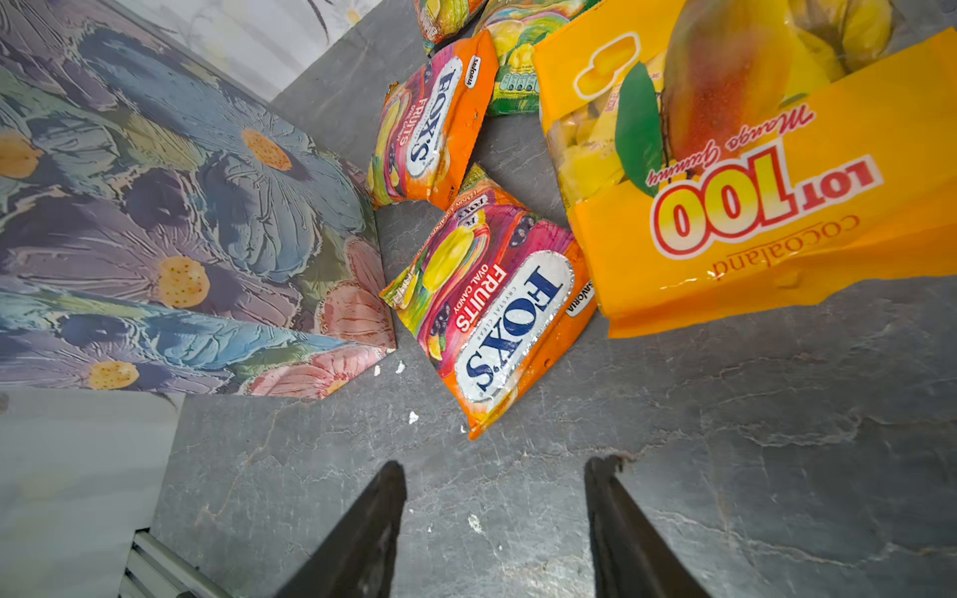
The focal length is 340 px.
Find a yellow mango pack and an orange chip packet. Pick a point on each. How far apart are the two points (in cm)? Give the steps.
Yellow mango pack: pixel (749, 127), depth ~ 13.1 cm
Orange chip packet: pixel (493, 293), depth ~ 20.7 cm
Difference across the image ~ 11.5 cm
Depth difference = 20.7 - 13.1 = 7.6 cm
Distance = sqrt(difference across the image**2 + depth difference**2) = sqrt(11.5**2 + 7.6**2) = 13.8 cm
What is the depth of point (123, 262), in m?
0.161
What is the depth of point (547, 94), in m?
0.186
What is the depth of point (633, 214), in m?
0.147
